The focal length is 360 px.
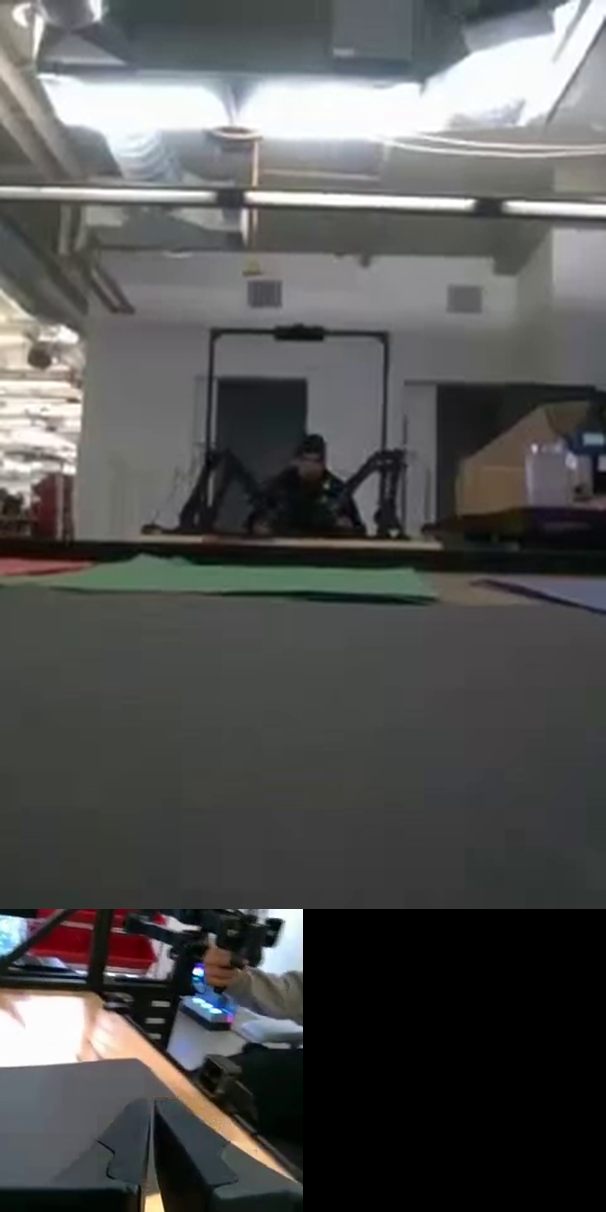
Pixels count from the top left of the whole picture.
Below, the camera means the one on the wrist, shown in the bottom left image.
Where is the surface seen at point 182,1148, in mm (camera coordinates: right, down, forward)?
(6, 18, 74)

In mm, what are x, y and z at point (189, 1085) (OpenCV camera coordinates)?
(49, 33, 495)

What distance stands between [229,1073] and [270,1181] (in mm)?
404

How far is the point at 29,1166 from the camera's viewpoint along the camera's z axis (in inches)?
11.92

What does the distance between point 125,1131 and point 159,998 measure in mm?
798

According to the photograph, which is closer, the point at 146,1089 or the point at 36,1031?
the point at 146,1089

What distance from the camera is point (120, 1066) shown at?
49.9 centimetres

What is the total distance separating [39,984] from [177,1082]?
1.298ft

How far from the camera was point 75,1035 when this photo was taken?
0.561 metres

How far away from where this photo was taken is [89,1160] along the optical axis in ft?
0.213

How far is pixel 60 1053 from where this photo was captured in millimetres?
500

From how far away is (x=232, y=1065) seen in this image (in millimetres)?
468

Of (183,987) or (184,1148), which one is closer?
(184,1148)

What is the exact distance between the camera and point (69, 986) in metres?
0.756

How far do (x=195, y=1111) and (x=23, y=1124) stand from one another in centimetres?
20.0

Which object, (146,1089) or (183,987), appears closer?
(146,1089)

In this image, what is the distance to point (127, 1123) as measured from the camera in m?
0.084

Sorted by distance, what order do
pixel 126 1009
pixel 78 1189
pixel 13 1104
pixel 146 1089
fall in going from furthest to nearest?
pixel 126 1009 → pixel 146 1089 → pixel 13 1104 → pixel 78 1189

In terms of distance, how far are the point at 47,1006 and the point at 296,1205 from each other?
2.160 ft

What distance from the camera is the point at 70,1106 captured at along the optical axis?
392mm

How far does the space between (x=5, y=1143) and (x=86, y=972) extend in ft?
1.886

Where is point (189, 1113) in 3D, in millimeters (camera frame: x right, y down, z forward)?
(9, 13, 92)

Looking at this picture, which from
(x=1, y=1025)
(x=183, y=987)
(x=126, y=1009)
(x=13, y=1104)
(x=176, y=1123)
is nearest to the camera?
(x=176, y=1123)
